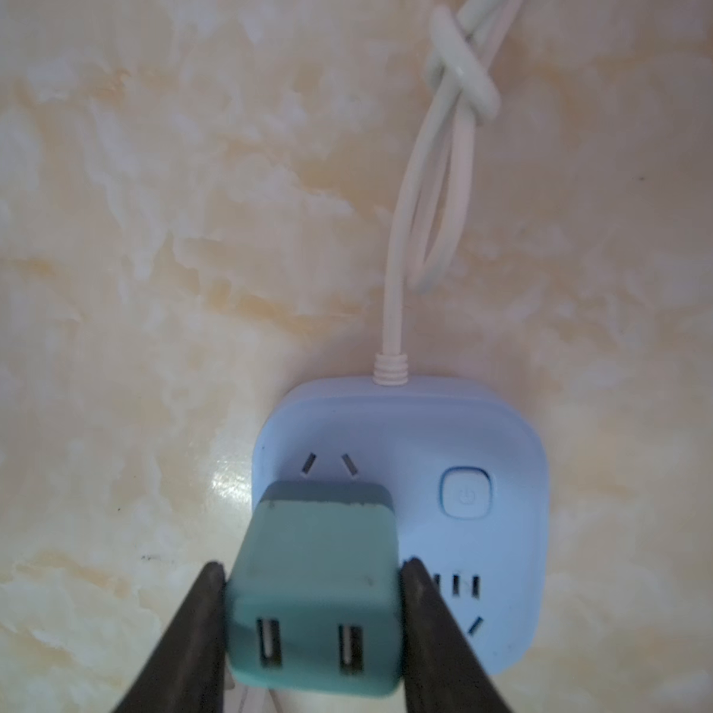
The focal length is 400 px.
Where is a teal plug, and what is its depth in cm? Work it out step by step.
Pixel: (314, 605)
Edges: (227, 584), (399, 590)
Size in pixels = √((399 − 227)² + (590 − 584)²) = 172 px
Actual size ≈ 3.7 cm
Depth = focal length × actual size ÷ size in pixels = 400 × 3.7 ÷ 172 = 8.6 cm
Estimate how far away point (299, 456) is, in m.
0.133
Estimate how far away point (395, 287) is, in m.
0.150
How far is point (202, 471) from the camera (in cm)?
17.4
